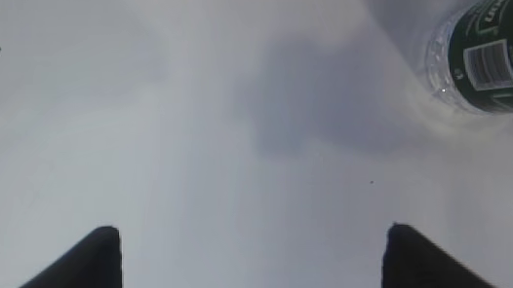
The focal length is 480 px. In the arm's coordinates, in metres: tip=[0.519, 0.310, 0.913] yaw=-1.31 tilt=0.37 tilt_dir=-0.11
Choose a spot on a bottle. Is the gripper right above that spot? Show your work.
Bottle: pixel (492, 53)
Spot straight below the gripper: (213, 186)
Offset right in the picture ≈ 0.116 m
Offset up in the picture ≈ 0.065 m
Picture right, in the arm's axes = (cos(yaw), sin(yaw)) = (cos(-1.31), sin(-1.31)) = (0.258, -0.966)
Picture up, in the arm's axes = (-sin(yaw), cos(yaw)) = (0.966, 0.258)
Move = offset right × picture right + offset up × picture up = 0.116 × (0.258, -0.966) + 0.065 × (0.966, 0.258) = (0.093, -0.095) m
Target = tip + move = (0.519, 0.310) + (0.093, -0.095) = (0.612, 0.215) m
Distance to move = √(0.093² + (-0.095)²) = 0.133 m
Lined up (within 0.02 m)? 0.133 ≥ 0.02, so no
